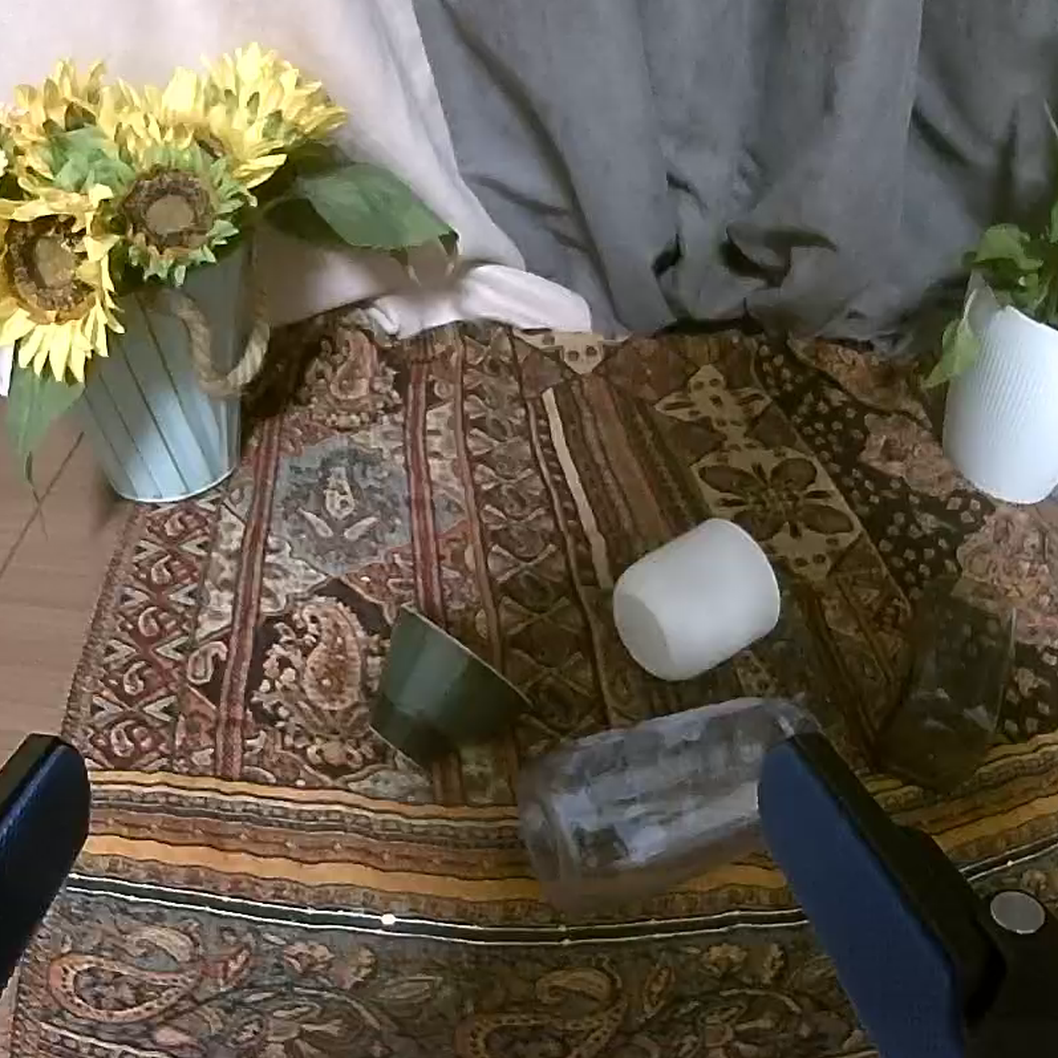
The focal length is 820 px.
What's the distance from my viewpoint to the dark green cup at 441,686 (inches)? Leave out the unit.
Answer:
13.4
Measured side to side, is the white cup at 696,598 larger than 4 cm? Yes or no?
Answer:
yes
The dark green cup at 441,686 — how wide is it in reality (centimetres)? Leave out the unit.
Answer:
5.9
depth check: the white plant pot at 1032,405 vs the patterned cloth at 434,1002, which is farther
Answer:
white plant pot
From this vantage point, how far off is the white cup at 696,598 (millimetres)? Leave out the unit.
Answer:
369
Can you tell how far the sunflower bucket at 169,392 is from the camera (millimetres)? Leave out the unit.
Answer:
460
